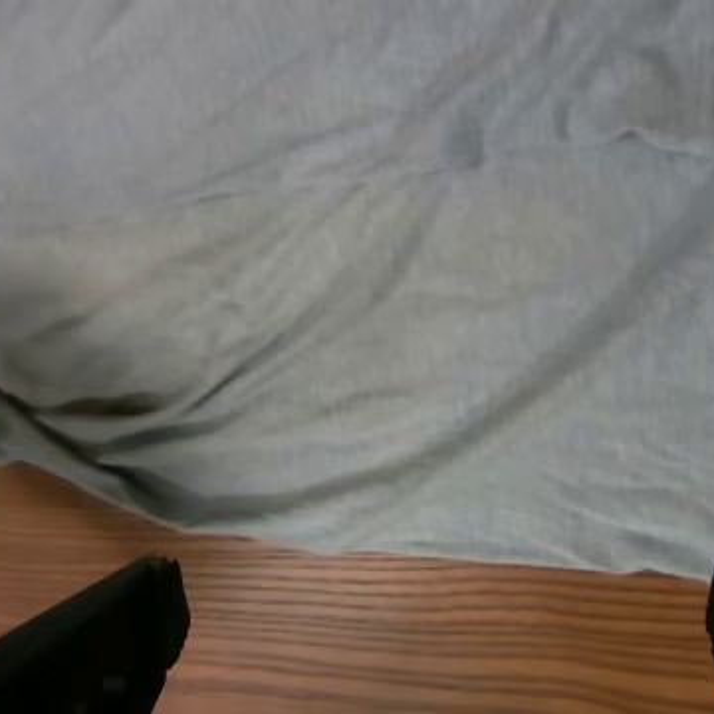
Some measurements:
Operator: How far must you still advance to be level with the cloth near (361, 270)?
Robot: 20.0 centimetres
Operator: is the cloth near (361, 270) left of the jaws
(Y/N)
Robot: Y
